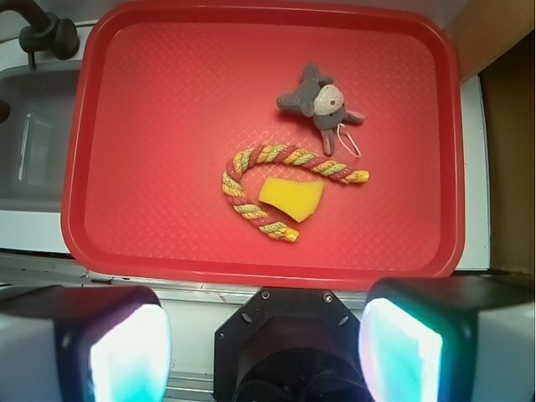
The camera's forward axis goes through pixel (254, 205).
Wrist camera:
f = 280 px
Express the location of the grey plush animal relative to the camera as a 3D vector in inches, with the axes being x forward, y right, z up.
(10.6, 2.6, 3.9)
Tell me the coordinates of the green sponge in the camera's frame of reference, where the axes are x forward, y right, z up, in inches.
(11.1, 1.4, 0.3)
